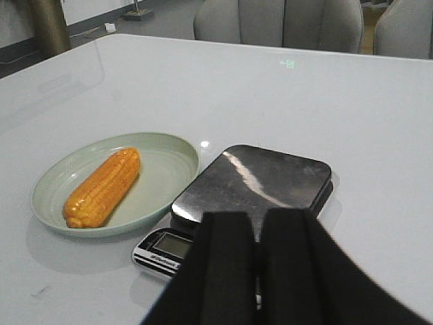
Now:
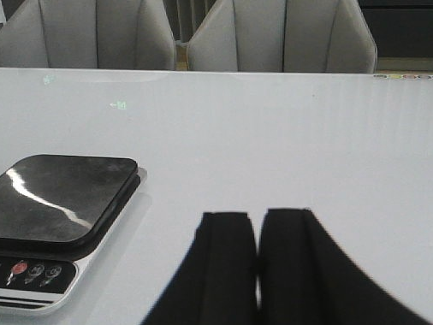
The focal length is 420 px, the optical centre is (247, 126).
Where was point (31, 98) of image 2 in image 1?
[229, 76]
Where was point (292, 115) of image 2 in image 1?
out of view
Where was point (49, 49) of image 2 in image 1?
[242, 21]
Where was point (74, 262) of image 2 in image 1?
hidden
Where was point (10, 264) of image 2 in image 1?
hidden
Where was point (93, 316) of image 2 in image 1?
hidden
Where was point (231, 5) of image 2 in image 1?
out of view
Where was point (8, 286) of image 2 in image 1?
hidden
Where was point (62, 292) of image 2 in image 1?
hidden
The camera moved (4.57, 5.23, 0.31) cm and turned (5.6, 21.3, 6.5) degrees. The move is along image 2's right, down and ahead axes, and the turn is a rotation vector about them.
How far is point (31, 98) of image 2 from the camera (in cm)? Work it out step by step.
In image 1: (229, 76)
Lens distortion: small
Corrected for the turn = (229, 76) rotated by (-5.6, -21.3, -6.5) degrees = (59, 127)
Disparity in y = 127 - 98 = 29 px
Pixels from centre = 127 - 126 = 1 px
Depth = (focal length * move down - pixels from centre * move ahead) / disparity = (420 * 5.23 - 1 * 0.31) / 29 = (2196.6 - 0.31) / 29 = 2196.29 / 29 = 75.7 cm
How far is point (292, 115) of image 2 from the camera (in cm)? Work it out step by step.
In image 1: out of view, so can't triangulate
Depth by eye: about 67.5 cm
